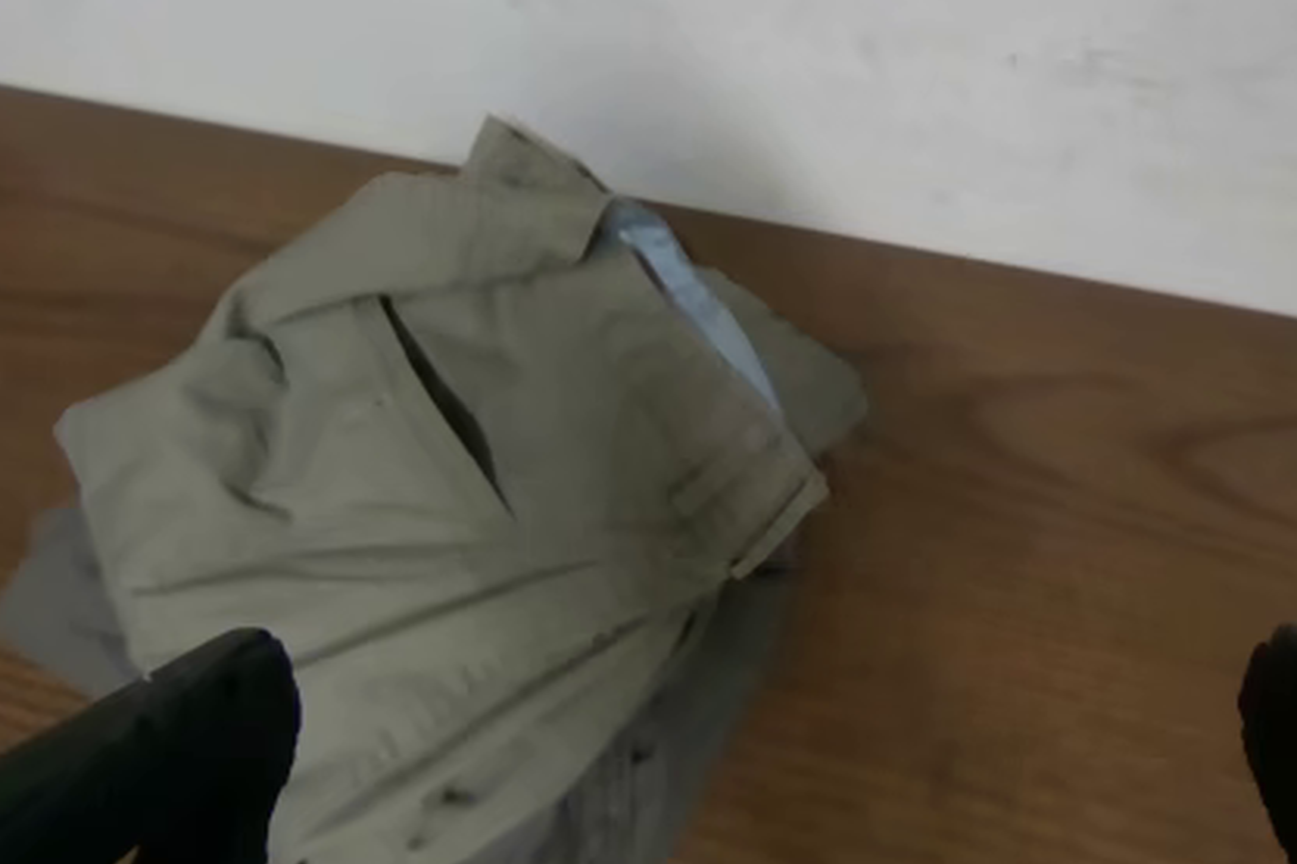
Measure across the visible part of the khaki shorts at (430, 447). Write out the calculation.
Physical size ≈ 23.4 cm
Edge pixels: (279, 253), (637, 713)
Size in the image = √((637 - 279)² + (713 - 253)²) = 583 px
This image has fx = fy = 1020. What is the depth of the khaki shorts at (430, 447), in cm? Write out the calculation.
Depth = focal length · physical size / size in the image = 1020 · 23.4 / 583 = 40.9 cm
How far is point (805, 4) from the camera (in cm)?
46.8
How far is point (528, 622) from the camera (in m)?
0.36
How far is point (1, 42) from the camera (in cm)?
56.8
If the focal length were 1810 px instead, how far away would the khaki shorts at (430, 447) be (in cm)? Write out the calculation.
Depth = focal length · physical size / size in the image = 1810 · 23.4 / 583 = 72.6 cm
